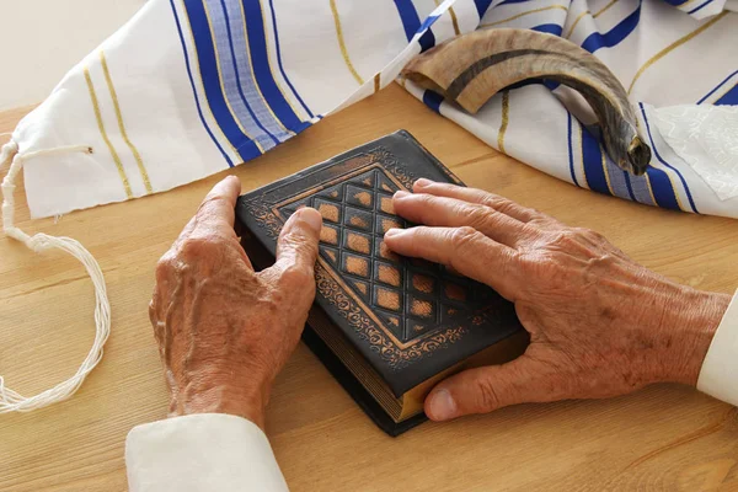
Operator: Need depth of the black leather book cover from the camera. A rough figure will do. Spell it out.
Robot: Seventy-one centimetres
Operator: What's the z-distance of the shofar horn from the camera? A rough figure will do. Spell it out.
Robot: Eighty-five centimetres
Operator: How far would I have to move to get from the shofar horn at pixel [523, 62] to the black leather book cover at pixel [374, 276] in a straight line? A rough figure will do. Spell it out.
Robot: Twenty-three centimetres
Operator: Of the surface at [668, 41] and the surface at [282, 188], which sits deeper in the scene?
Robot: The surface at [668, 41]
